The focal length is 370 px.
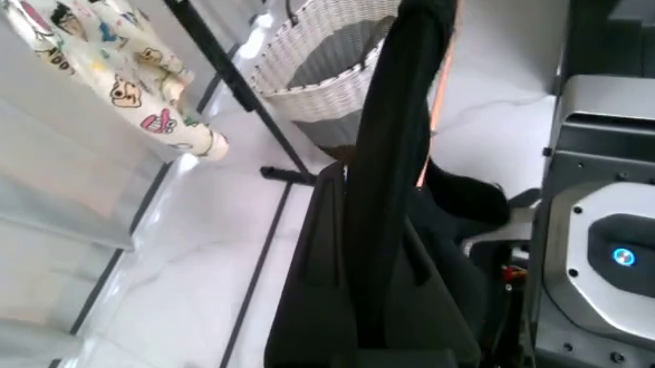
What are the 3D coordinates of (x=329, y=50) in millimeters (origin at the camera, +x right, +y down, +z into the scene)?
(9, -435, 1174)

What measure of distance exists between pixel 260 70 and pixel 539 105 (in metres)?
0.89

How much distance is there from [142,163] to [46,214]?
38.0cm

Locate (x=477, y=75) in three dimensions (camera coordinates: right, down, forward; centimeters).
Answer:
(53.3, -38.7, 128.6)

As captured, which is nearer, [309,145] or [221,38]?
[309,145]

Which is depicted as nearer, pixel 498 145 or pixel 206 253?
pixel 498 145

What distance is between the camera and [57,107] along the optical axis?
1.11 metres

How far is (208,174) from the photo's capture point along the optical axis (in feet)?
4.71

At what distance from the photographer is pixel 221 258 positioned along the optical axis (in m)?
1.25

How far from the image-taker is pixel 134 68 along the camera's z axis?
0.56 metres

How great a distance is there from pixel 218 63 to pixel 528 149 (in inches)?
36.82

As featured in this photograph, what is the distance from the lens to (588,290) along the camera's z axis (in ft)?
0.97

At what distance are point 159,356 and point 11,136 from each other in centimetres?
80.9

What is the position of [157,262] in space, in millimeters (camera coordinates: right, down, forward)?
(-627, 292, 1313)

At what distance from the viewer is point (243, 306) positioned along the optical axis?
3.750 feet

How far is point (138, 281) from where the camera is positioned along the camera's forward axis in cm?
129.7

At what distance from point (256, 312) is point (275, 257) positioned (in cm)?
18.3

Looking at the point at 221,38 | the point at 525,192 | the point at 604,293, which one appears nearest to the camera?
the point at 604,293

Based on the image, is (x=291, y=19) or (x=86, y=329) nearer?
(x=291, y=19)

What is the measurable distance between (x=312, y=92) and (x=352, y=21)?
411 millimetres

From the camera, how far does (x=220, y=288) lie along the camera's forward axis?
1.20 meters

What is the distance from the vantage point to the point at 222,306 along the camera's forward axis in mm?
1164

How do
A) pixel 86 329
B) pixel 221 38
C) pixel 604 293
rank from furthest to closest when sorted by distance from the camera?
pixel 221 38 → pixel 86 329 → pixel 604 293
